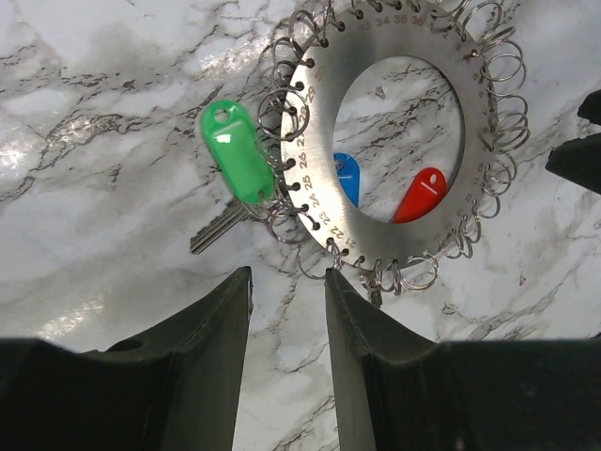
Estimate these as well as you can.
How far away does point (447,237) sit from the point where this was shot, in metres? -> 0.221 metres.
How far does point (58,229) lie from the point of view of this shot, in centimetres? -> 15.1 centimetres.
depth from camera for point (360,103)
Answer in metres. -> 0.187 metres.
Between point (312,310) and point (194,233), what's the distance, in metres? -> 0.080 metres.
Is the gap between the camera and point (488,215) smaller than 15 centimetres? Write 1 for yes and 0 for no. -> 0
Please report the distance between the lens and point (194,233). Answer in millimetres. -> 172 millimetres.
